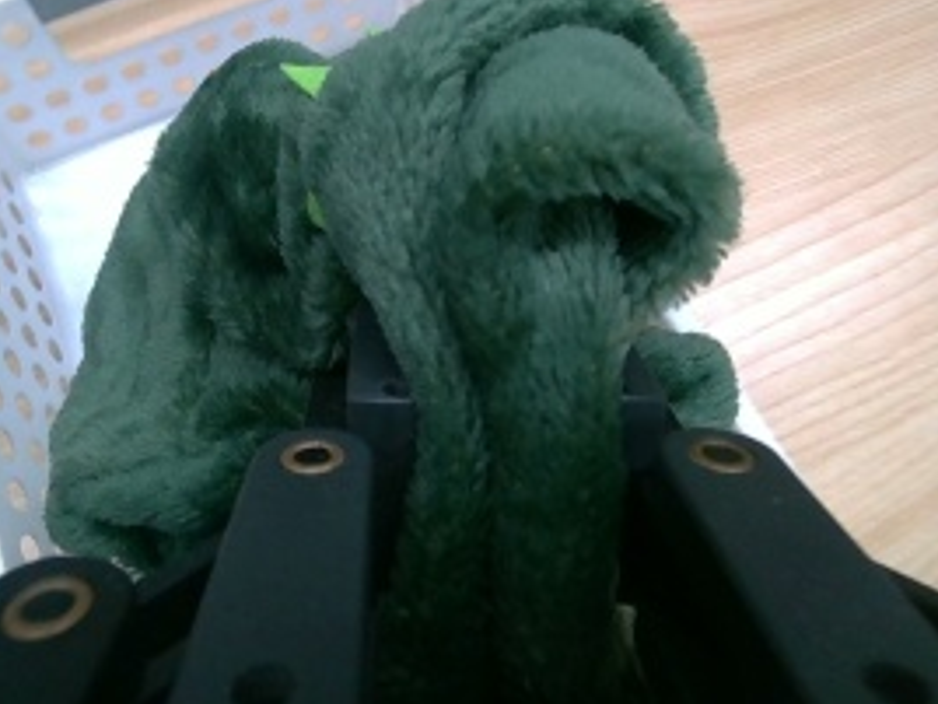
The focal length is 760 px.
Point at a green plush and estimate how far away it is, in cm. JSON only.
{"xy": [470, 176], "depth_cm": 7.4}
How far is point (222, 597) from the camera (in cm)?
5.6
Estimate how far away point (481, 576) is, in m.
0.080
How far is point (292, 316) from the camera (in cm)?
10.3
